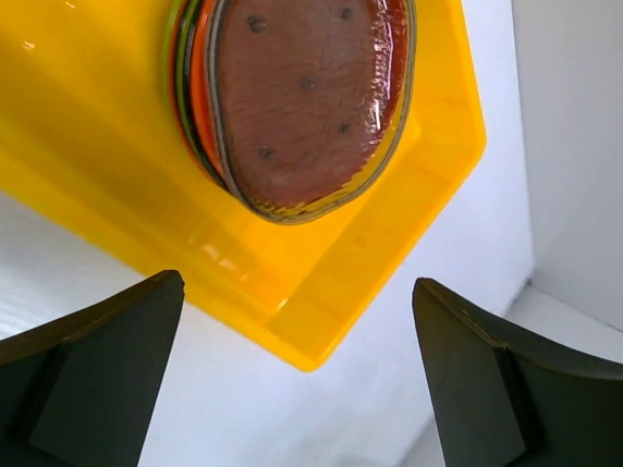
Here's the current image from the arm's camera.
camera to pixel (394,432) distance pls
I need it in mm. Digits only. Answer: 711
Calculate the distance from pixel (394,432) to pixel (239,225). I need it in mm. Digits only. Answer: 566
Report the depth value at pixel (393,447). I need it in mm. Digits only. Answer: 740
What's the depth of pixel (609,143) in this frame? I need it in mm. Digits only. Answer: 474
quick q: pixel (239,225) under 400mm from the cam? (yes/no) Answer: Yes.
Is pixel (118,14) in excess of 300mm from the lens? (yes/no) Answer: No.
